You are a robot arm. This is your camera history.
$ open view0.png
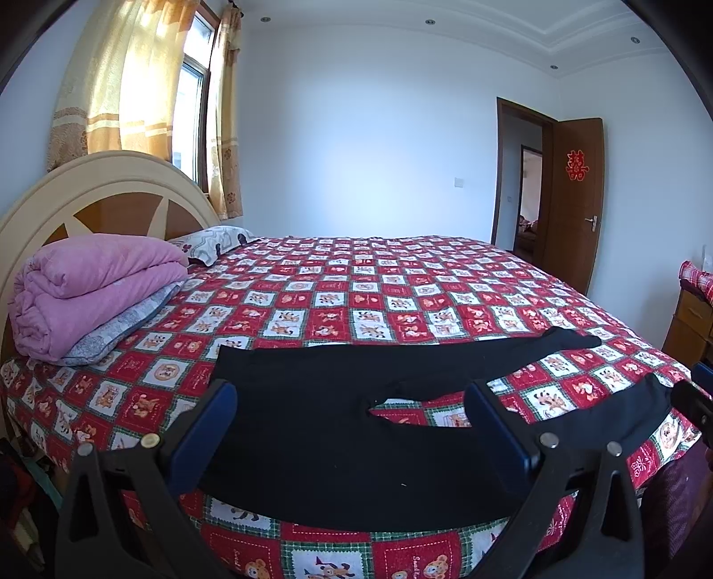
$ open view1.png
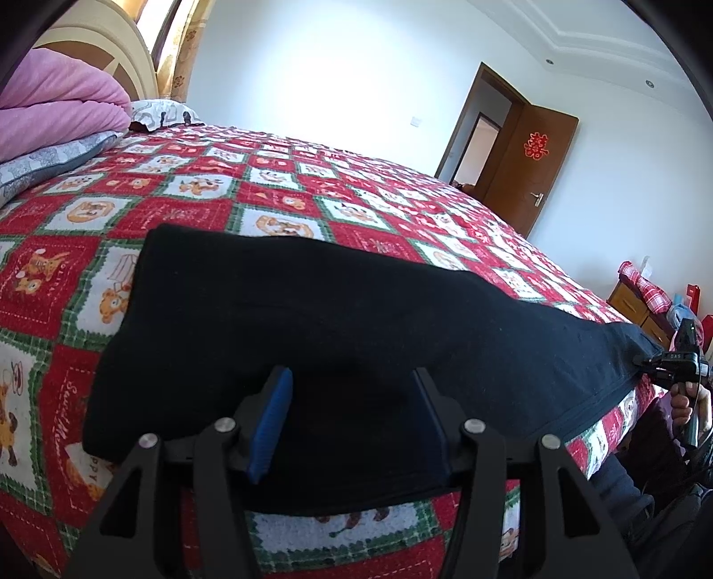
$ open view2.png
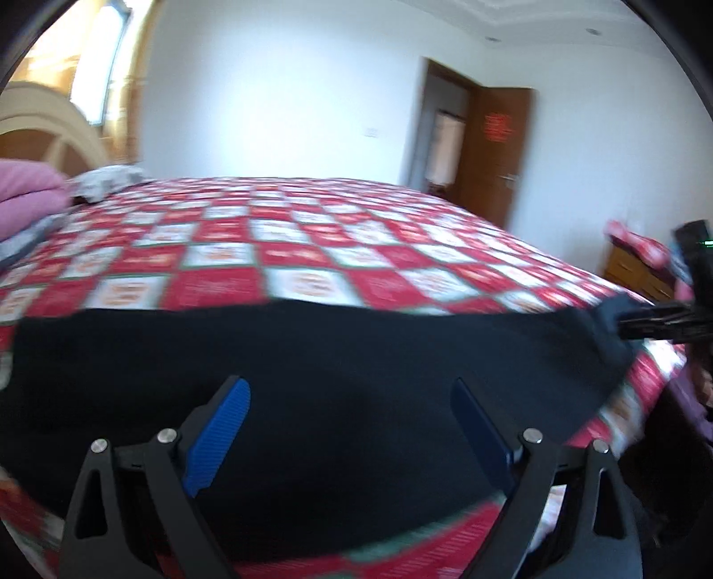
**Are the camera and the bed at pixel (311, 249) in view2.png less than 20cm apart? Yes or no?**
no

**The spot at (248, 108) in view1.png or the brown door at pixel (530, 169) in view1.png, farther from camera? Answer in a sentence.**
Of the spot at (248, 108) in view1.png and the brown door at pixel (530, 169) in view1.png, the one sitting further away is the brown door at pixel (530, 169) in view1.png.

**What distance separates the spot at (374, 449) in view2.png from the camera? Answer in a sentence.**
The distance between the camera and the spot at (374, 449) in view2.png comes out to 12.5cm.

